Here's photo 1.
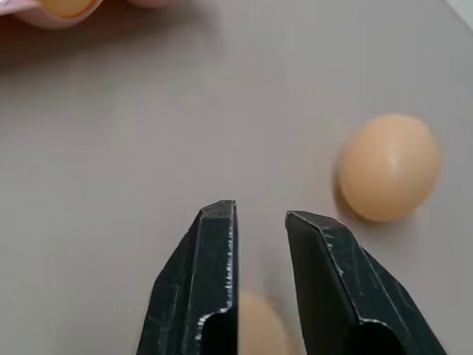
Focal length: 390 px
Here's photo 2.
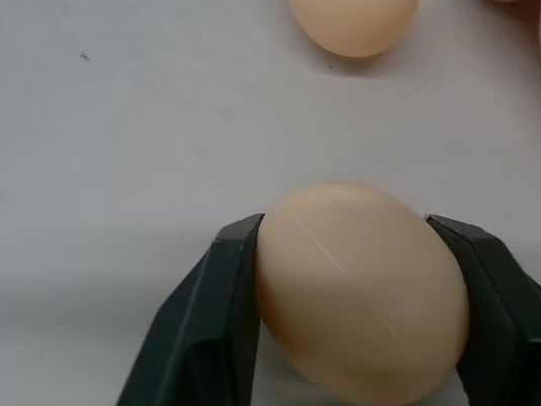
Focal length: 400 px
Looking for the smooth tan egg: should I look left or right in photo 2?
Right
